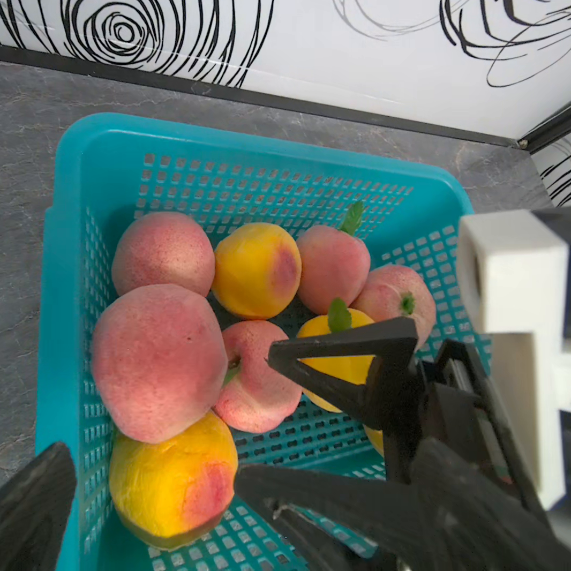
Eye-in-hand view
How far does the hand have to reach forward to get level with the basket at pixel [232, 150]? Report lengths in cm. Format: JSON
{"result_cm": 19.3}

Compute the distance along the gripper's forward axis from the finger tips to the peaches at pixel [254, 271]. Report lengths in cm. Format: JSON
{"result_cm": 16.6}

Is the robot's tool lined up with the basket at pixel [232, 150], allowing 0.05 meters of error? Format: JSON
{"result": true}

